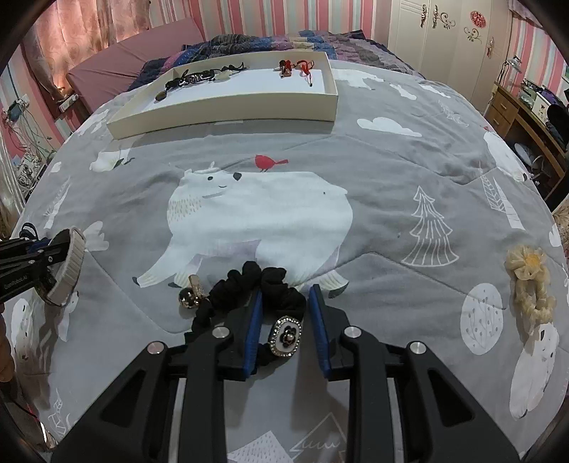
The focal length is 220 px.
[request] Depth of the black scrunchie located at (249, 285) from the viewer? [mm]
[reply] 117
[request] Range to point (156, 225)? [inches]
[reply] 6
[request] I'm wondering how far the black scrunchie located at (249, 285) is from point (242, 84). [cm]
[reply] 32
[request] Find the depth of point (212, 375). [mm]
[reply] 52
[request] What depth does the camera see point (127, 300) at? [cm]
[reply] 12
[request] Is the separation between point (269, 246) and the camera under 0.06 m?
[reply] nope
